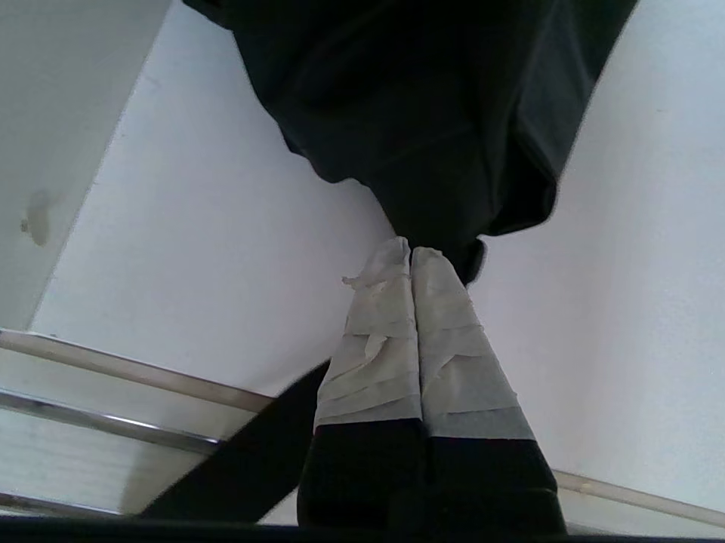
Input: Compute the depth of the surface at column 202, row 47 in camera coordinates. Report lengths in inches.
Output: Roughly 10.3 in.
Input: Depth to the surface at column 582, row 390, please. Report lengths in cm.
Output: Its depth is about 30.3 cm.
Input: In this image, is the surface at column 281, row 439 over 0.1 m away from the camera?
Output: yes
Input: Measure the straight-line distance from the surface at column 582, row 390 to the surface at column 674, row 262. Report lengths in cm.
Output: Around 12.1 cm, point to point.
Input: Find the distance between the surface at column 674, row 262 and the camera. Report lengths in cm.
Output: That's 34.2 cm.
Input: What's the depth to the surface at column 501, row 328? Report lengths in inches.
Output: It's about 11.5 in away.
